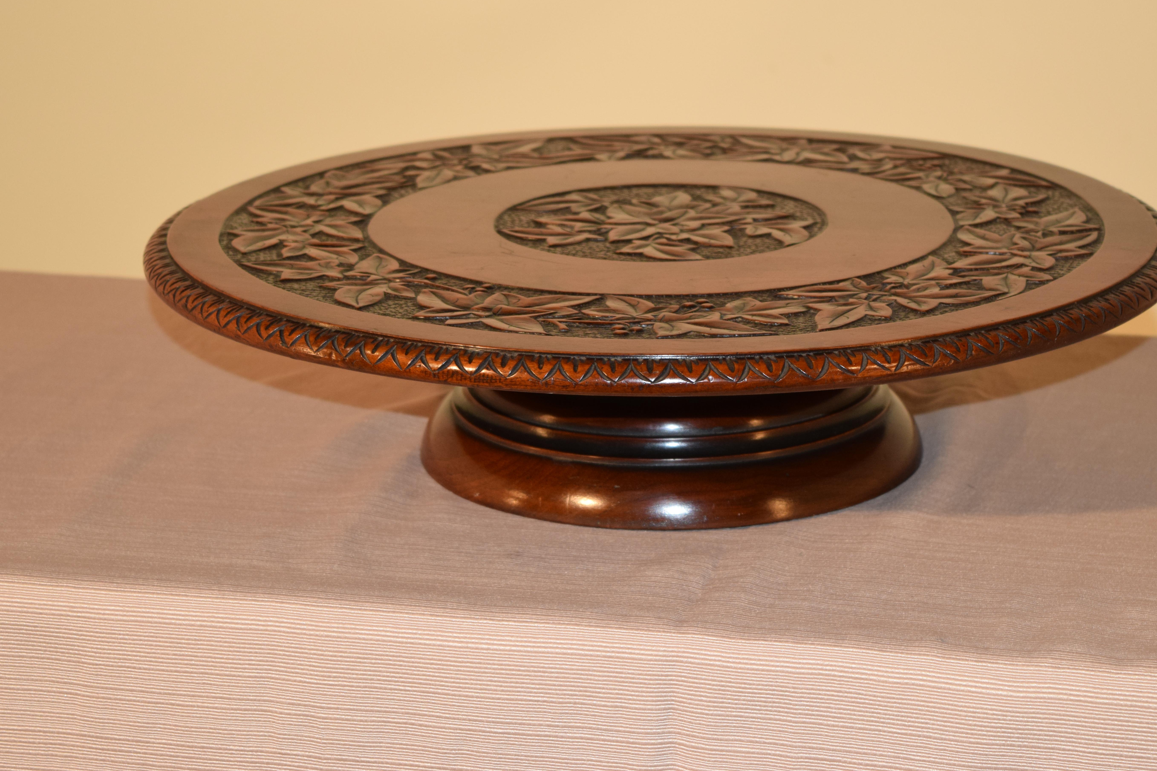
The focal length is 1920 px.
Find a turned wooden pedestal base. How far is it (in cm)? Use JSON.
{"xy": [671, 456], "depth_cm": 83.5}
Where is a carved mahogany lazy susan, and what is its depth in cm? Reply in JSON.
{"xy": [667, 305], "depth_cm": 78.6}
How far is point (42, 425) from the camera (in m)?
0.952
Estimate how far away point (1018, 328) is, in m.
0.753
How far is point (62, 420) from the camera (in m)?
0.958
